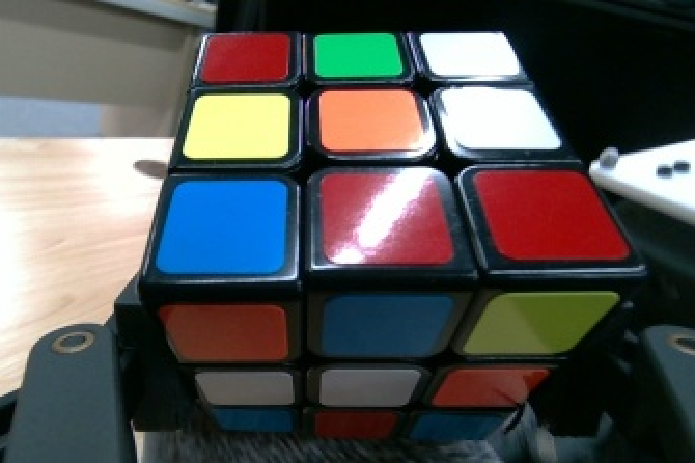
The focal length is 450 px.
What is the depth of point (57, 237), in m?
0.318
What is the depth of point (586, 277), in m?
0.058
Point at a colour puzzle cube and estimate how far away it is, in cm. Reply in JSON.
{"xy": [391, 264], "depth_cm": 5.9}
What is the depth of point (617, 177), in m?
0.163
